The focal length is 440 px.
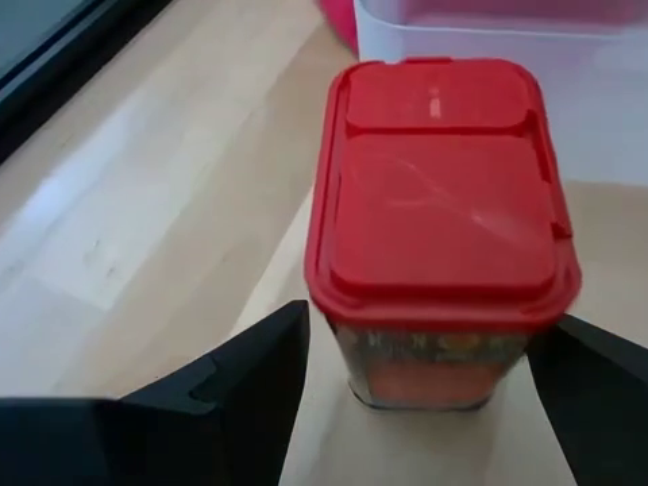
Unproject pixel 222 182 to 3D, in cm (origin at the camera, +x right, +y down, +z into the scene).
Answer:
(-4.4, -2.6, 19.8)

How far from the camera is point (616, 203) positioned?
6.47 inches

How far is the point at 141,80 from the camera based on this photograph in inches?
9.59

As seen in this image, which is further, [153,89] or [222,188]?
[153,89]

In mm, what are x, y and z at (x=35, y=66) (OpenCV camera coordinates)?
(-141, -87, 229)

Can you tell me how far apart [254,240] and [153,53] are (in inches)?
5.75

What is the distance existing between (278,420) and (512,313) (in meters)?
0.05

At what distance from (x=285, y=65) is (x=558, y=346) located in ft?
0.66

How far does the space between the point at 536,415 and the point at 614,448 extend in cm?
6.9

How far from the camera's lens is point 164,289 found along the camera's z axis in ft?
0.57

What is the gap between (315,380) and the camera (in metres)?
0.15

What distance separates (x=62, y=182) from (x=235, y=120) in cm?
8.3

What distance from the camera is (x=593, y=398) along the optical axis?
73 millimetres

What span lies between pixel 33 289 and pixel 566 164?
21.6 cm

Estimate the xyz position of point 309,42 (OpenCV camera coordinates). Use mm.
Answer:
(-7, -111, 244)

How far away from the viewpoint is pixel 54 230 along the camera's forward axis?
0.645 feet

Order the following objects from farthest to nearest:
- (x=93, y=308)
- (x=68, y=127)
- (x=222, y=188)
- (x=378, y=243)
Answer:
(x=68, y=127) > (x=222, y=188) > (x=93, y=308) > (x=378, y=243)

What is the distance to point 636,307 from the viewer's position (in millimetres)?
142

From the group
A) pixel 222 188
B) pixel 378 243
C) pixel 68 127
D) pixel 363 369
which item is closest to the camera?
pixel 378 243

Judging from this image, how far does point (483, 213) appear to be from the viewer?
74 millimetres

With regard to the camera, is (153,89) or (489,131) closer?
(489,131)

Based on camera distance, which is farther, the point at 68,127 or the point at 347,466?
the point at 68,127

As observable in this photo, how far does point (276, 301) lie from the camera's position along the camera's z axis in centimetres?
16.4
